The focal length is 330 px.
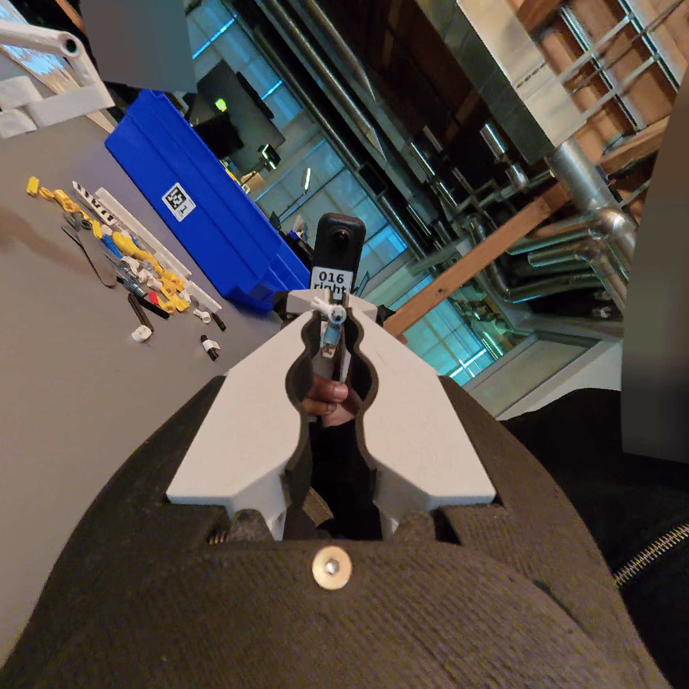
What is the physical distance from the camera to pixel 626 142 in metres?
2.548

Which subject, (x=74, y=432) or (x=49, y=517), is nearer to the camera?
(x=49, y=517)

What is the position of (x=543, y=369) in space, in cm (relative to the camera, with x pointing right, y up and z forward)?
(198.1, -25.0, 332.4)

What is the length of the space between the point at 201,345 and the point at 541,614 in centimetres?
26.7

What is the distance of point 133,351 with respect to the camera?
0.608 feet

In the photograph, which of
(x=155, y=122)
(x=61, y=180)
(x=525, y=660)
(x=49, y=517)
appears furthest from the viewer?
(x=155, y=122)

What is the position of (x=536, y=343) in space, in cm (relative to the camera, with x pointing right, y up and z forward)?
(219.0, 1.2, 381.4)

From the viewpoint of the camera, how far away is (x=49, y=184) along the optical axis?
23.3 centimetres

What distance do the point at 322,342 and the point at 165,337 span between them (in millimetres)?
138

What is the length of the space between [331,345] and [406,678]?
0.396ft

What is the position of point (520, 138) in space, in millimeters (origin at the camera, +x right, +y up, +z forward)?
(1284, 1505, 2428)

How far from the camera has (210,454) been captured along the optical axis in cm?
7.1

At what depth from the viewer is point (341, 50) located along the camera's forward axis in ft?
13.276

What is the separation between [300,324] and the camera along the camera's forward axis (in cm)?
11.9

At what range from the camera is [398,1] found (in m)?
3.247

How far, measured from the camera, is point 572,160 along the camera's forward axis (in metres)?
2.318

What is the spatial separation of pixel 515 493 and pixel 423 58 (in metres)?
4.688

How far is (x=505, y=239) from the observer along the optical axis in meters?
2.848

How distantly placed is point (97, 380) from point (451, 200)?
473.0 centimetres

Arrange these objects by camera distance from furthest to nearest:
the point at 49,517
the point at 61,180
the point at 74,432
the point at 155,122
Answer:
the point at 155,122
the point at 61,180
the point at 74,432
the point at 49,517

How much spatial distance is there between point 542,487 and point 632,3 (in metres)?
3.430

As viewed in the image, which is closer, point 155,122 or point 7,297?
point 7,297

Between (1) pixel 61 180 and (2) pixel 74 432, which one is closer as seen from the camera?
(2) pixel 74 432
